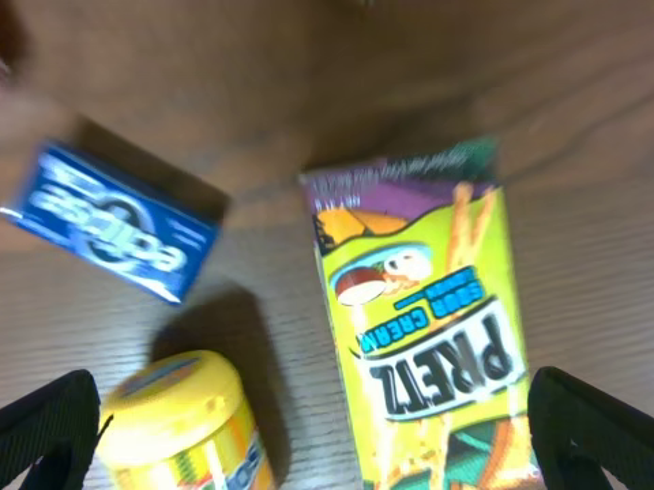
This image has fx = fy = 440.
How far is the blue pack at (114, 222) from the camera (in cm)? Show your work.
Real size ≈ 7.6 cm
Edge pixels: (28, 179), (200, 265)
Size in the image = √((200 - 28)² + (265 - 179)²) = 192 px
Depth = focal length × real size / size in the image = 440 × 7.6 / 192 = 17.4 cm
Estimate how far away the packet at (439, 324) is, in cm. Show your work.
Real size ≈ 7.3 cm
Edge pixels: (336, 345), (516, 309)
Size in the image = √((516 - 336)² + (345 - 309)²) = 184 px
Depth = focal length × real size / size in the image = 440 × 7.3 / 184 = 17.5 cm
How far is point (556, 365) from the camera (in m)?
0.213
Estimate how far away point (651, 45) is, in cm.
19.5
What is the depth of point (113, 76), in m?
0.194
